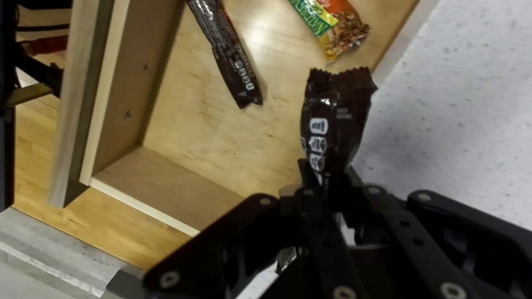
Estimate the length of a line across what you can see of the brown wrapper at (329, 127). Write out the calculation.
Real size ~ 2.9 cm
Opposite edges: (300, 118), (361, 137)
Size in the image = sqrt((361 - 300)**2 + (137 - 118)**2) = 64 px
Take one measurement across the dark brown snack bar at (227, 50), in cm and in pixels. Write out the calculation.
Real size ~ 3.2 cm
Opposite edges: (214, 57), (241, 44)
Size in the image = sqrt((241 - 214)**2 + (57 - 44)**2) = 30 px
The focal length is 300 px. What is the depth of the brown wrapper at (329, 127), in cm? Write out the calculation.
Depth = focal length * real size / size in the image = 300 * 2.9 / 64 = 13.6 cm
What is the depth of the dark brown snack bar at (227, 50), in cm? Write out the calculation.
Depth = focal length * real size / size in the image = 300 * 3.2 / 30 = 32.0 cm
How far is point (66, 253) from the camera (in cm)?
167.7
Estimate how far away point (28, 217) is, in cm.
160.8
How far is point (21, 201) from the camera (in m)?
1.56
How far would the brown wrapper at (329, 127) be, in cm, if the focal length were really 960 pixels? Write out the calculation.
Depth = focal length * real size / size in the image = 960 * 2.9 / 64 = 43.5 cm
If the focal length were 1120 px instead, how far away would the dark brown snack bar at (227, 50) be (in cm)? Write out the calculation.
Depth = focal length * real size / size in the image = 1120 * 3.2 / 30 = 119.5 cm
